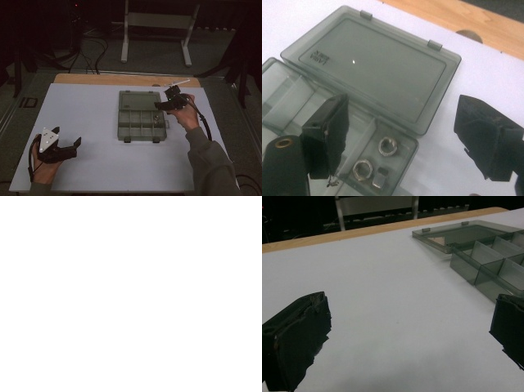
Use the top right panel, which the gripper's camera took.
spatial distance the point at (520, 129) to the nuts at (381, 177) (mm) = 154
est. distance the point at (378, 98) to the point at (480, 176) (mm) = 144
point-to-point distance the point at (466, 24)–the point at (286, 124) (mm) = 314
depth reading for the nuts at (381, 177) (mm) = 189
the point at (378, 98) distance from lens (mm) = 226
the point at (466, 24) distance to camera (mm) = 308
range to the point at (450, 181) (mm) = 193
measured depth of the point at (520, 129) (mm) = 67
